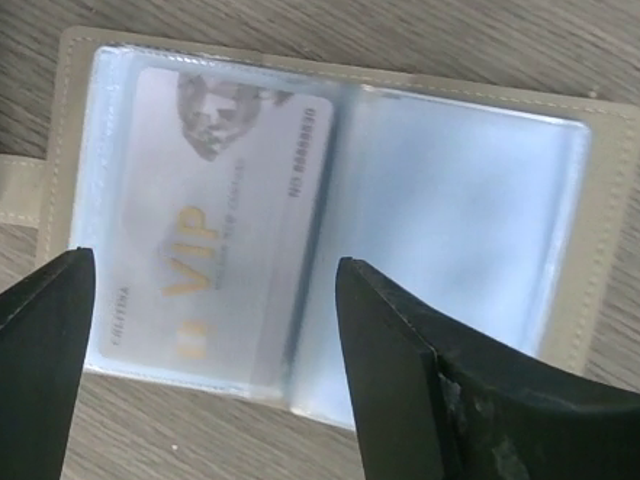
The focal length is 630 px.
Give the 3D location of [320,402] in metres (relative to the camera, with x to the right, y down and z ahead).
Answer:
(-0.001, 0.047, 0.189)

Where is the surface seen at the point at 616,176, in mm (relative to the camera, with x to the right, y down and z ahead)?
(81, -18, 188)

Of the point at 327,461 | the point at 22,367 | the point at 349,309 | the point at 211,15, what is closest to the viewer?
the point at 22,367

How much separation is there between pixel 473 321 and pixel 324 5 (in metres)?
0.10

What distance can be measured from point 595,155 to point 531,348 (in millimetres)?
58

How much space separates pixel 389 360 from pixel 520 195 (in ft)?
0.29

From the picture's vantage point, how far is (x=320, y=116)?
17.2 centimetres

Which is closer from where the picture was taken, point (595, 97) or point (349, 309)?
point (349, 309)

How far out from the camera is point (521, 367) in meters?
0.09

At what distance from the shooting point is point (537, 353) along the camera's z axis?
196 mm

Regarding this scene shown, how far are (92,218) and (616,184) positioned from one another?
0.486 feet

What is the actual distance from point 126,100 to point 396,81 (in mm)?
75

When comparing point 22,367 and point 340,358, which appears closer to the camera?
point 22,367

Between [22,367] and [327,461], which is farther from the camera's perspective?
[327,461]

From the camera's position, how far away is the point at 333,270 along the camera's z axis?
182mm

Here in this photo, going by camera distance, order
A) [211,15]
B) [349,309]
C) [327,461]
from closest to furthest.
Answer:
[349,309]
[211,15]
[327,461]

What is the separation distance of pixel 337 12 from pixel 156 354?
0.366 ft

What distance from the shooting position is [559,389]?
0.255 feet

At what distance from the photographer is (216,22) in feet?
0.57

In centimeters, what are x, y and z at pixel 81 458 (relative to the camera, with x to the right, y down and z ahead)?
(-7.8, 7.2, 20.1)

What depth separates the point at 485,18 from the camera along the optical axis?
17.7 centimetres

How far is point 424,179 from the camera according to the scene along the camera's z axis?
177 millimetres

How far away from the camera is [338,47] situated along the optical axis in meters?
0.18
